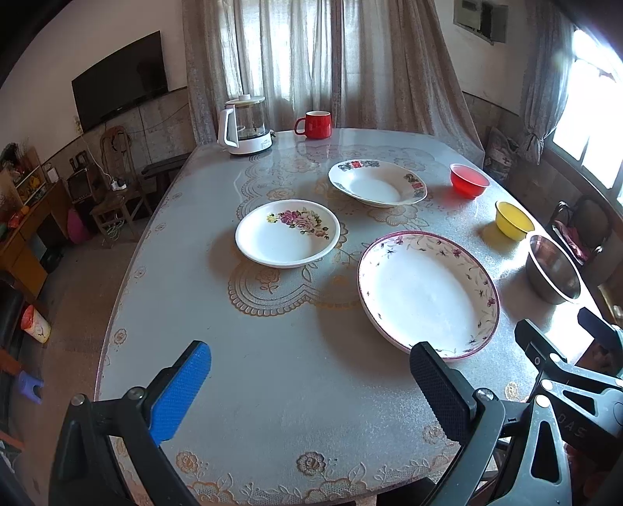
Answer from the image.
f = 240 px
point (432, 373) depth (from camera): 3.2 in
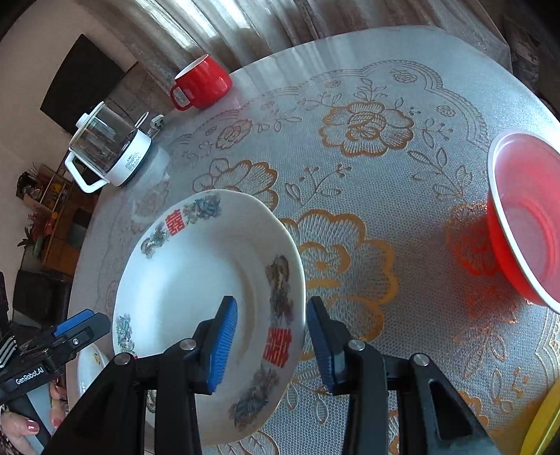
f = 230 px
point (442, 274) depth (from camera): 4.3 in
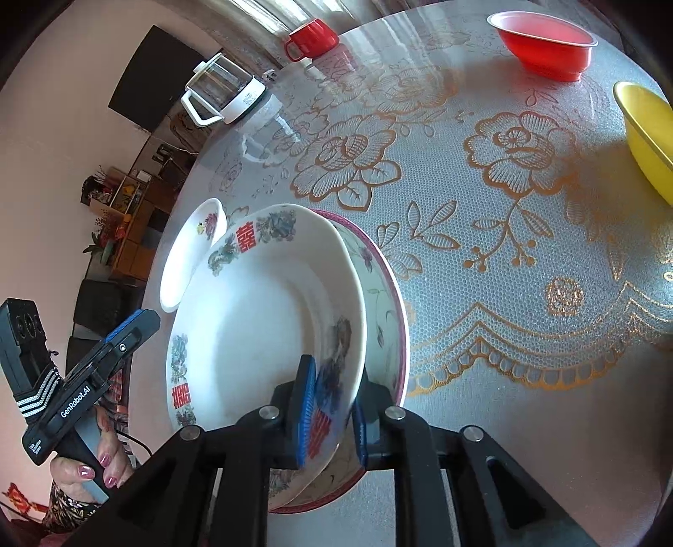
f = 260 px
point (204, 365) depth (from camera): 7.4 in
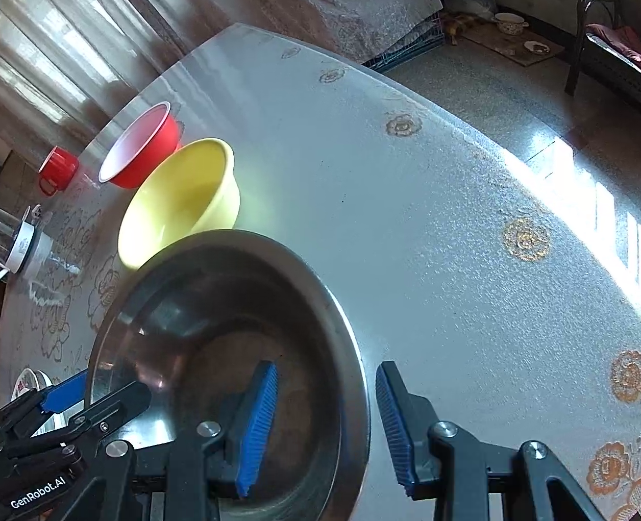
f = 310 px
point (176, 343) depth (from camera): 6.9 in
